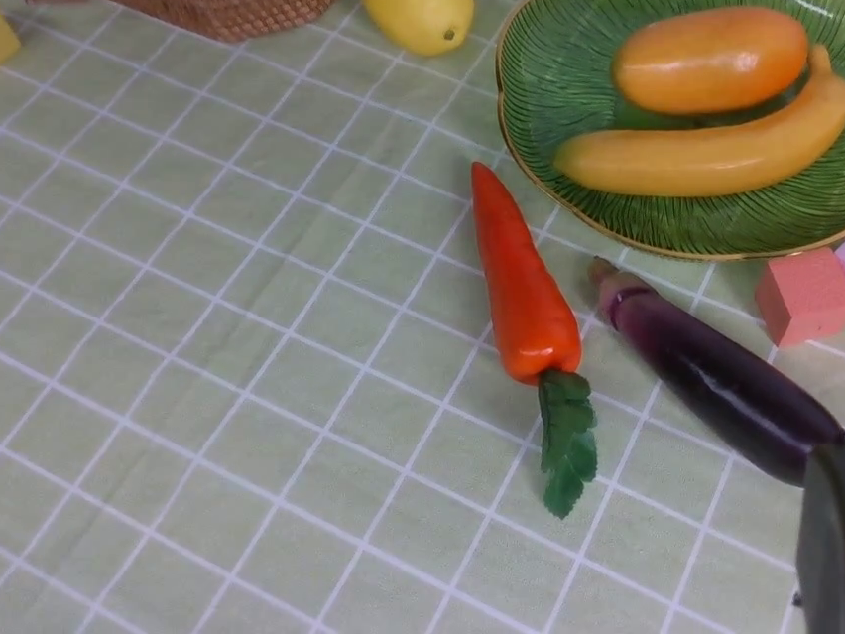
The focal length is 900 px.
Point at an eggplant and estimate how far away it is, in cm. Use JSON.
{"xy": [766, 417], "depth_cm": 42.0}
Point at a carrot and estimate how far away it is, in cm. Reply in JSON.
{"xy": [533, 317], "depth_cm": 45.1}
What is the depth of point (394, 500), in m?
0.444
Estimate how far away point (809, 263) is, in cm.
46.4
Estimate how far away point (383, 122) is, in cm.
56.3
